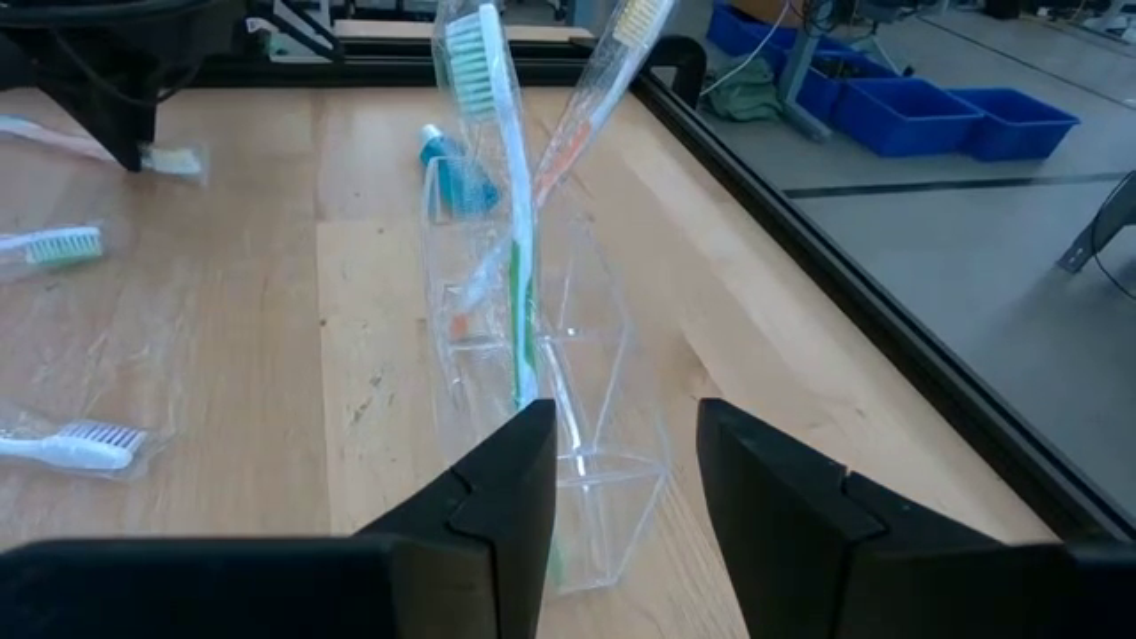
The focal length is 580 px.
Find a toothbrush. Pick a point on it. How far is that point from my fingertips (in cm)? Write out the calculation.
Where the fingertips would meet: at (626, 420), depth ≈ 10.9 cm
Toothbrush: at (93, 444), depth ≈ 21.2 cm
Forward = object depth - fingertip depth = 21.2 - 10.9 = 10.3 cm
Right of the fingertips ≈ -18.9 cm
Down from the fingertips ≈ 2.7 cm
Distance = √(forward² + right² + down²) = √(10.3² + (-18.9)² + 2.7²) = 21.7 cm
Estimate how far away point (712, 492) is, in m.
0.096
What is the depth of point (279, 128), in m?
0.428
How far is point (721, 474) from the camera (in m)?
0.092
